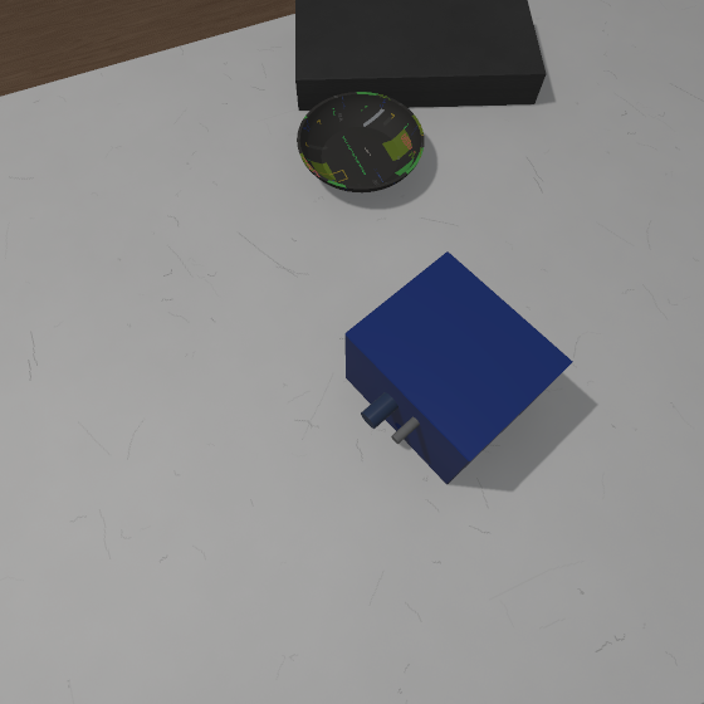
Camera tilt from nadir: 23 deg
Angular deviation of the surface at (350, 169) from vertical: 90 deg
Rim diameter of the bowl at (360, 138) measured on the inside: 8.1 cm
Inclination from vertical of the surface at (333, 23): 90 deg
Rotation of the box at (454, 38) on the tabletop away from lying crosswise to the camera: 2 deg
